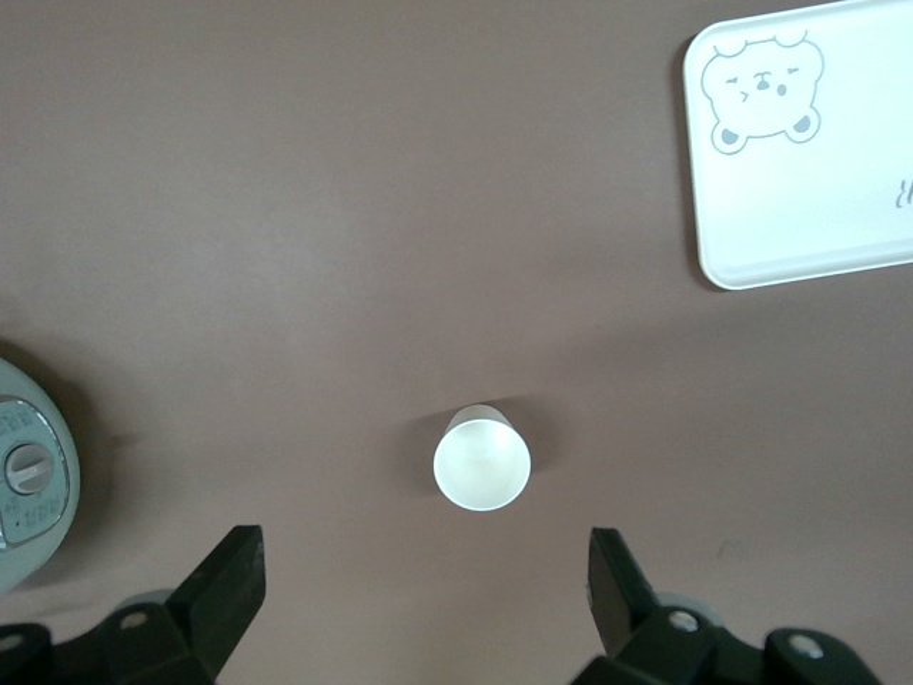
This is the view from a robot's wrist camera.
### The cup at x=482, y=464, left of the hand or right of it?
Right, judging by the image.

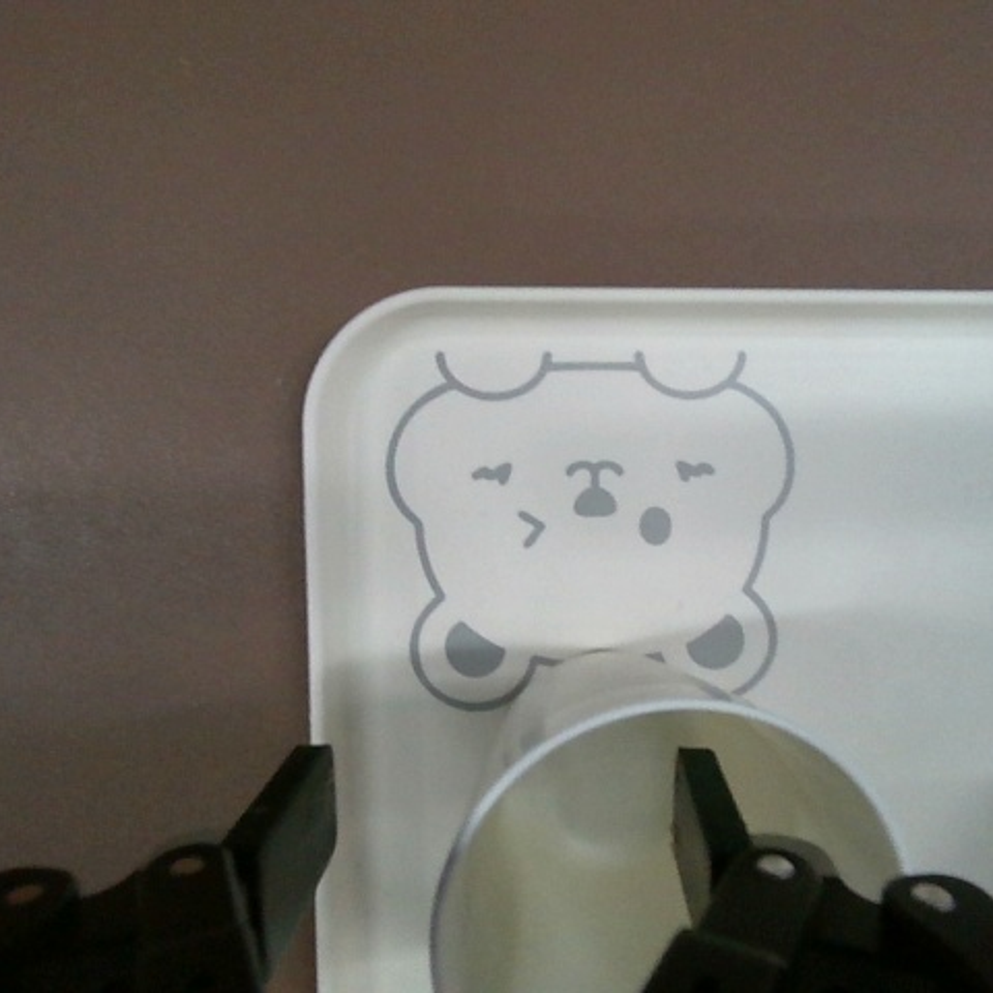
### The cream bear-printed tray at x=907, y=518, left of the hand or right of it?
Right, judging by the image.

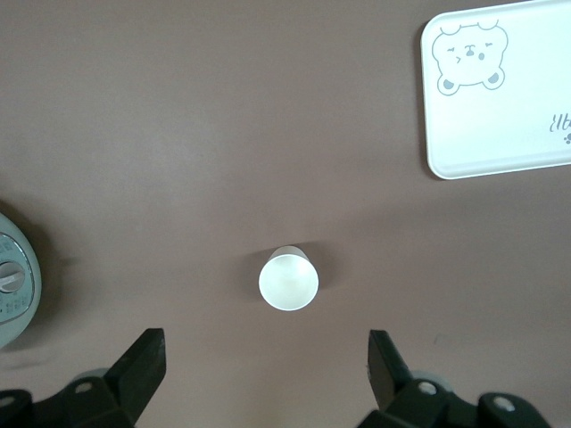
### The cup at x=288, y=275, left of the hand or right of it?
Right, judging by the image.

